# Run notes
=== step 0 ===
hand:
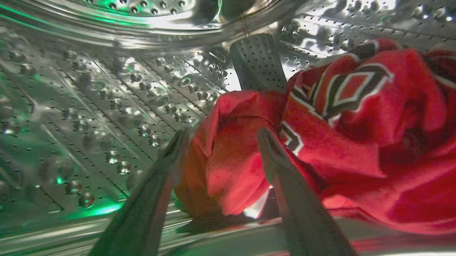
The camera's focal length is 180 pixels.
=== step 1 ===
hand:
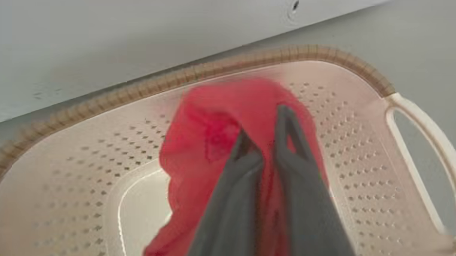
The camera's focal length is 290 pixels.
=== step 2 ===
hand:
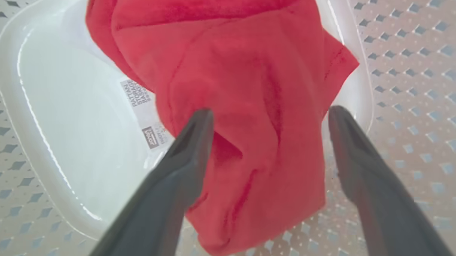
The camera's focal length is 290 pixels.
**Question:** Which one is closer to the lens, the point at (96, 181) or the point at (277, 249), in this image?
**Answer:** The point at (277, 249)

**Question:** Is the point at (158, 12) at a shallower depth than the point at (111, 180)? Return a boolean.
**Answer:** True

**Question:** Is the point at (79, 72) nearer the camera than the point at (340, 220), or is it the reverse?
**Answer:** The point at (340, 220)

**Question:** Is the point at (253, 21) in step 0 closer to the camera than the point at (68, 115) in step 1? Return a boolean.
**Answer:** False

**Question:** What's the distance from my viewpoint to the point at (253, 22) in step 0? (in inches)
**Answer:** 11.2 in

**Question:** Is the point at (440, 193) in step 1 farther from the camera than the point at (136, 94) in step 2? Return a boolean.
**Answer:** True

